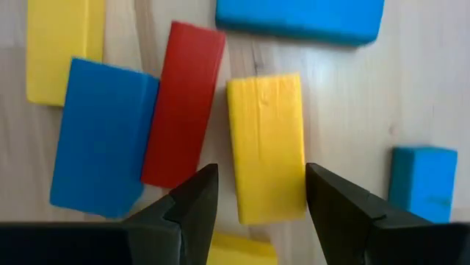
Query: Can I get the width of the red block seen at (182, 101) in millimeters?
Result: 24
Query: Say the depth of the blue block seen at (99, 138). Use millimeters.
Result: 93
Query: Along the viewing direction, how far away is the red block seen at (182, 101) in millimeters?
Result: 106
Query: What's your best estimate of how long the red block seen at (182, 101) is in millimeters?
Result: 73
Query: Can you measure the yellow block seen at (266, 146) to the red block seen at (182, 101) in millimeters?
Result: 42
